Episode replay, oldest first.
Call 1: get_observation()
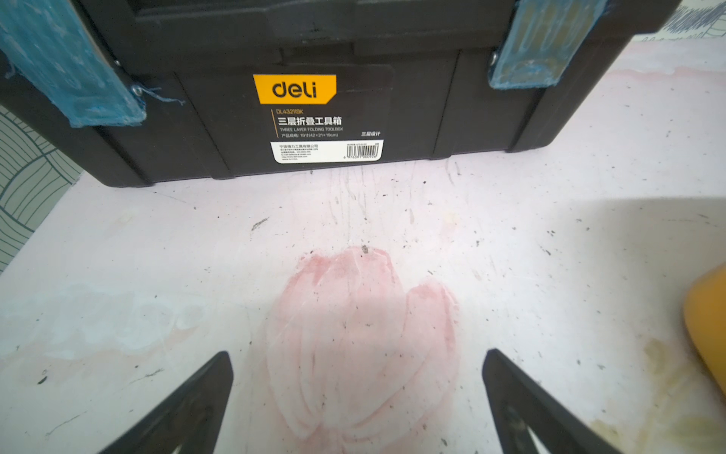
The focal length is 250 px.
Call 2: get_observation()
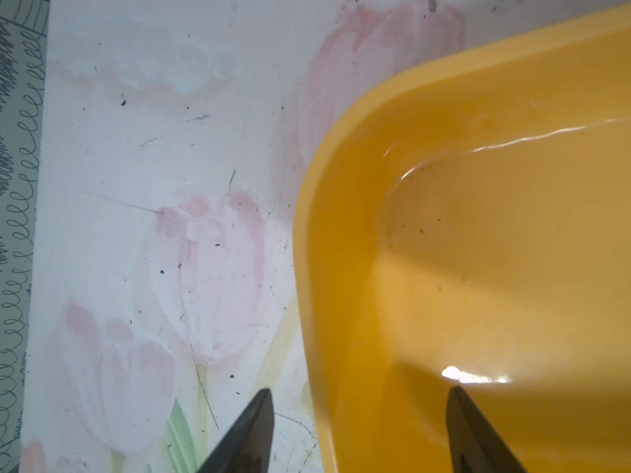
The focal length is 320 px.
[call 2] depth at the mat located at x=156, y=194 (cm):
21.6
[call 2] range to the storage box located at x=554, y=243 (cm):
12.7
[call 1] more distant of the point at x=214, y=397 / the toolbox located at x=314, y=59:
toolbox located at x=314, y=59
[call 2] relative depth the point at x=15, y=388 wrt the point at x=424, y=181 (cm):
20.0
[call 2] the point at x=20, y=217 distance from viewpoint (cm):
31.4
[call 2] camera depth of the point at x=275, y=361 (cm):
19.2
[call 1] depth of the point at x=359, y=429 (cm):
12.2
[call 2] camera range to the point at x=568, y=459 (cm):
13.2
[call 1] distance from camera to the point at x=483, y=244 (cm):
17.5
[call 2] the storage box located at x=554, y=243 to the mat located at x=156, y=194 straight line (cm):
22.1
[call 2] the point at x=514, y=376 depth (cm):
13.9
